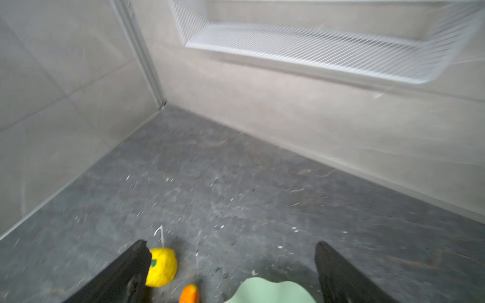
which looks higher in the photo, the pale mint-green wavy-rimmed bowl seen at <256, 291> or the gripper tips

The gripper tips

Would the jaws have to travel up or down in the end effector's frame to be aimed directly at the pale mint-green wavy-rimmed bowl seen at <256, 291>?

Down

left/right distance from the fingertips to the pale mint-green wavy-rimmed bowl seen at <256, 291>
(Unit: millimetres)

Right 42 mm

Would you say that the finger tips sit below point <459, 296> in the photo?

No

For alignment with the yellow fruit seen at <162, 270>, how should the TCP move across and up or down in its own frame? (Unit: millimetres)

Left 133 mm, then down 248 mm

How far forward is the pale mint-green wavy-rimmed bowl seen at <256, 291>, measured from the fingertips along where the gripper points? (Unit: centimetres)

10.1 cm

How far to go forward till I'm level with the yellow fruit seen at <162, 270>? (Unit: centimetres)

13.2 cm

